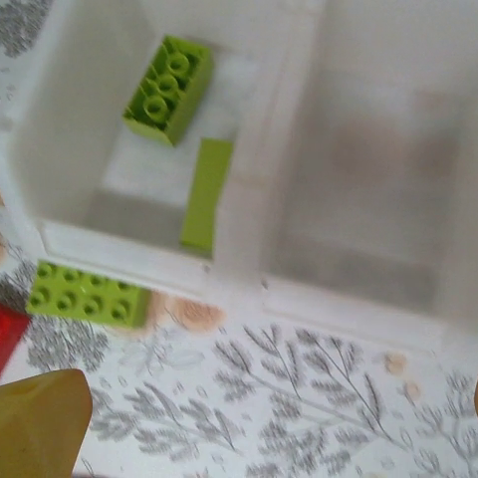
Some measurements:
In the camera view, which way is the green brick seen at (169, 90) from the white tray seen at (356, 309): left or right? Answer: Left.
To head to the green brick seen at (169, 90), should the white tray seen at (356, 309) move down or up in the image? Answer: Up.
